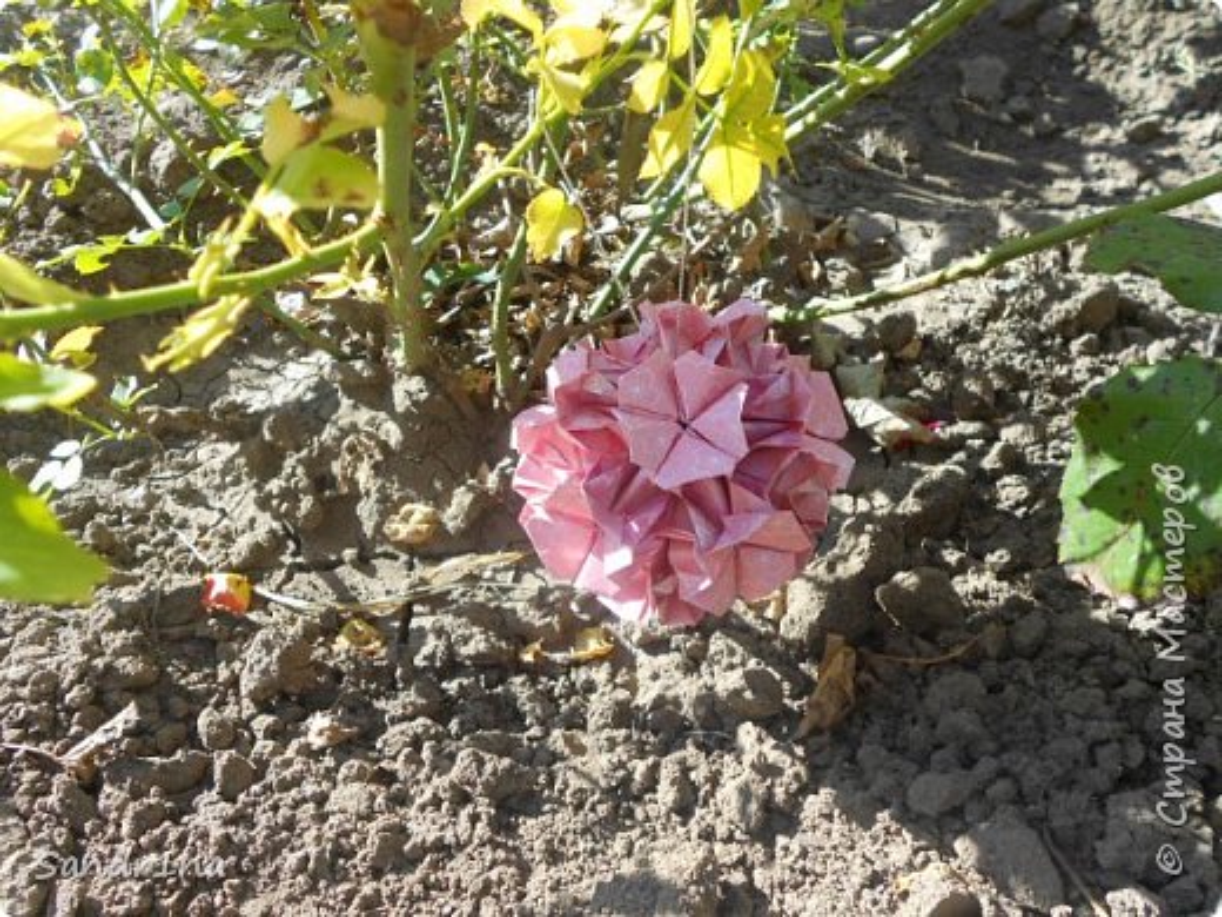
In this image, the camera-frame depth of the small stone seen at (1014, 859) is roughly 570 mm.
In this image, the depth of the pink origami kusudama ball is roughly 521 mm.
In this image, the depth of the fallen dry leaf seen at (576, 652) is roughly 645 mm.
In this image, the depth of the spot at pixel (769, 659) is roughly 633 mm.
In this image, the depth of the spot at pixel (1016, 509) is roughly 673 mm.
